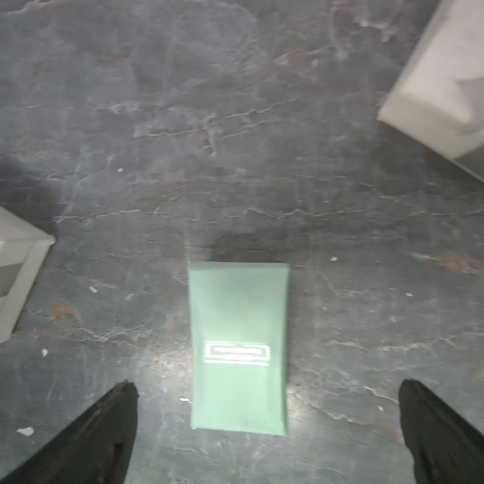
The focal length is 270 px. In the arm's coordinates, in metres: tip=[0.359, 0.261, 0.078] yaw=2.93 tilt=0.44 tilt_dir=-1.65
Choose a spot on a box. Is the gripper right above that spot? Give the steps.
Box: at (239, 347)
Going straight down, the gripper lands at: (276, 349)
Error right in the picture ≈ -0.018 m
Error up in the picture ≈ 0.000 m
Picture right, in the arm's axes = (cos(yaw), sin(yaw)) = (cos(2.93), sin(2.93)) = (-0.978, 0.210)
Picture up, in the arm's axes = (-sin(yaw), cos(yaw)) = (-0.210, -0.978)
Move = error right · picture right + error up · picture up = -0.018 · (-0.978, 0.210) + 0.000 · (-0.210, -0.978) = (0.018, -0.004) m
Goal = tip + move = (0.359, 0.261) + (0.018, -0.004) = (0.377, 0.257) m
Length of the move = √(0.018² + (-0.004)²) = 0.018 m
Lined up (within 0.02 m)? 0.018 < 0.02, so yes
